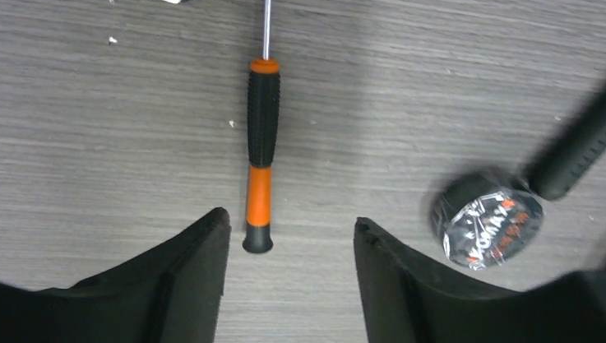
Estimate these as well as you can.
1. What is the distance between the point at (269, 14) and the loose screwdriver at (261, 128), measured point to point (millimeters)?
Somewhere around 44mm.
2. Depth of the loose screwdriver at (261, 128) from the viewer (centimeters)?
Around 14.9cm.
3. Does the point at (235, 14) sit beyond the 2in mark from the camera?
yes
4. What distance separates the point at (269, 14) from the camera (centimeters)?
The depth is 13.6cm.
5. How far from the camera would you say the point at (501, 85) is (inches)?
That's 6.5in.
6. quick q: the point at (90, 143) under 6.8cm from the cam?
no
